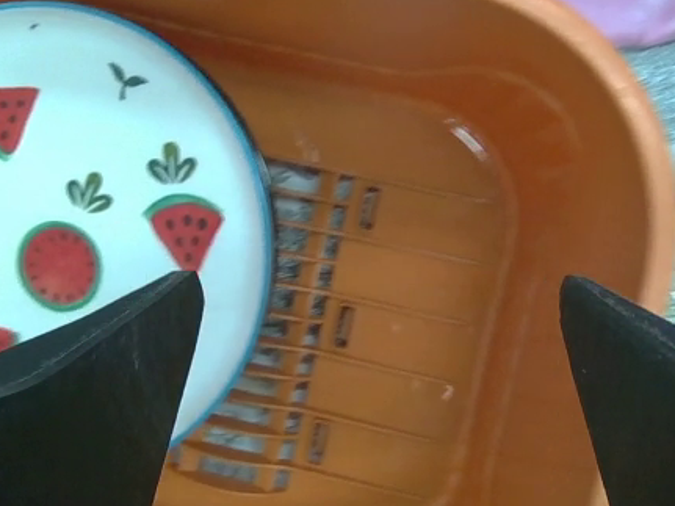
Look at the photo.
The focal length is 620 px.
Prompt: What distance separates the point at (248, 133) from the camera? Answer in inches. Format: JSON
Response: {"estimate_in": 9.6}

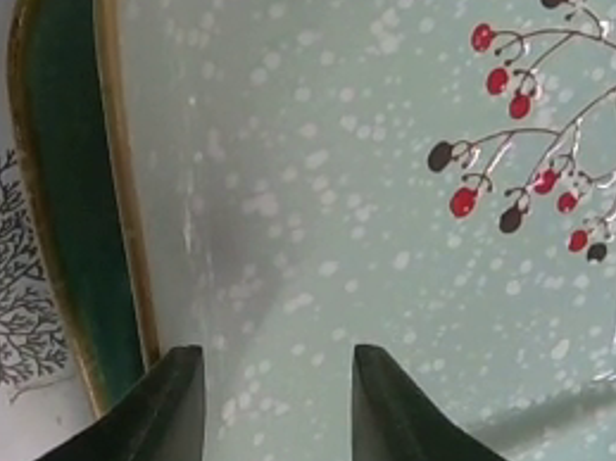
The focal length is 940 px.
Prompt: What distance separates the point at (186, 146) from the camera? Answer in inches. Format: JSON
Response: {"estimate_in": 5.8}

